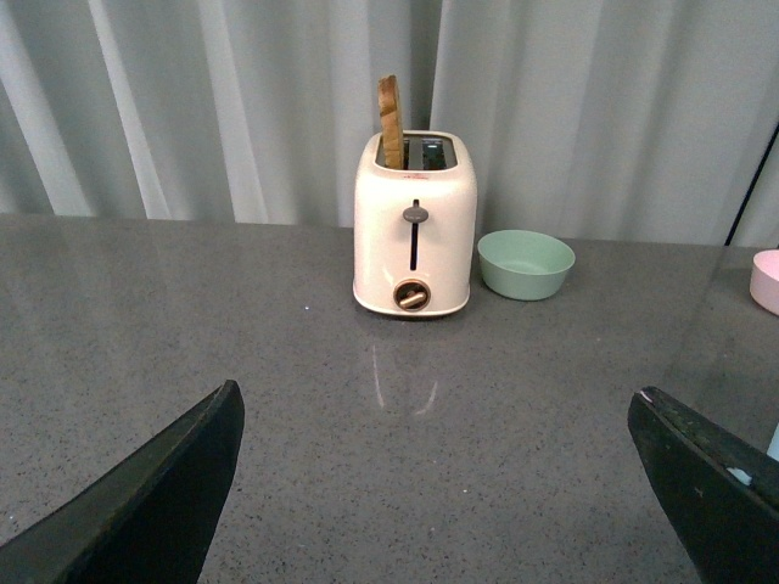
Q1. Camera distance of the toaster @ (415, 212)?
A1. 457 millimetres

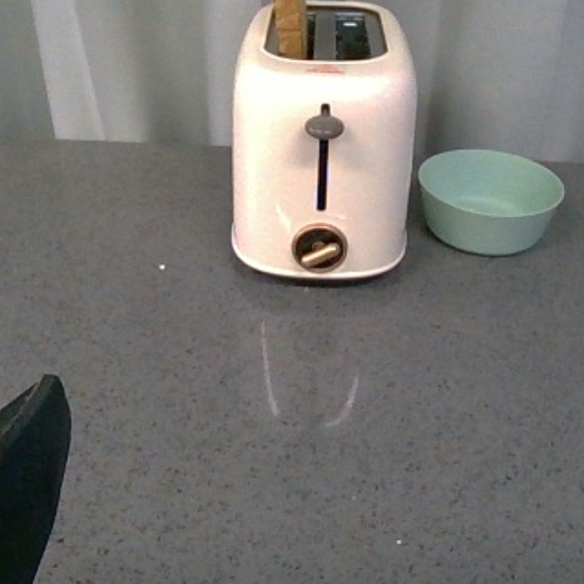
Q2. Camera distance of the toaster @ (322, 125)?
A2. 450 millimetres

